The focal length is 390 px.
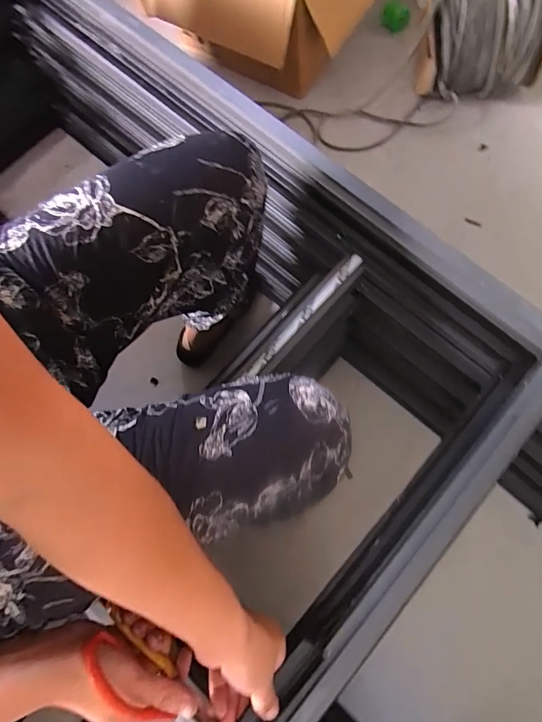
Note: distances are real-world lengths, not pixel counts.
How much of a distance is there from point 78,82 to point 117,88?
175 millimetres

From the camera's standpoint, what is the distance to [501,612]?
779 mm

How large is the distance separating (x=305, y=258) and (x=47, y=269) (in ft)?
1.44

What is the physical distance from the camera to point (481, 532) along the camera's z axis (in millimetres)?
786

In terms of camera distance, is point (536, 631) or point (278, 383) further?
point (536, 631)

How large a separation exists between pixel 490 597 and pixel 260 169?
896 mm

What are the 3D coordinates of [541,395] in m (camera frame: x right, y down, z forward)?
(0.325, 0.040, 0.448)

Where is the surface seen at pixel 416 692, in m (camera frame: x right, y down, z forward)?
(0.283, 0.632, 0.777)

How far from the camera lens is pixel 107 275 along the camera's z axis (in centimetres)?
43.1

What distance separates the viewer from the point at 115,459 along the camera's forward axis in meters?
0.27

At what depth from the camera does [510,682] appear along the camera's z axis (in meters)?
0.77

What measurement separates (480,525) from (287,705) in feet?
1.81

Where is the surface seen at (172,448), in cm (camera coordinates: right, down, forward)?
(-8.2, 7.3, 34.9)

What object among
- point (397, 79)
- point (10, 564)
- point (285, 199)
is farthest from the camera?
point (397, 79)

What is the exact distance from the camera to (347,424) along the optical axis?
37.6cm

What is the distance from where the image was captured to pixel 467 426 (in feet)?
1.62

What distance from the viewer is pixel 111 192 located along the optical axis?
41.0 centimetres

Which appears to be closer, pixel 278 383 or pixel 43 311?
pixel 278 383

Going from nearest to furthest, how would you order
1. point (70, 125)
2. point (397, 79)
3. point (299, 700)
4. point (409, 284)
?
point (299, 700)
point (409, 284)
point (397, 79)
point (70, 125)

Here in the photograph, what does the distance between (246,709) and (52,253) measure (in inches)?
19.59

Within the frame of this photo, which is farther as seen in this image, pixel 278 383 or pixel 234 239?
pixel 234 239

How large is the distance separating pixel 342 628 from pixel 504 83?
1163mm

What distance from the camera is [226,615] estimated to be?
0.35m
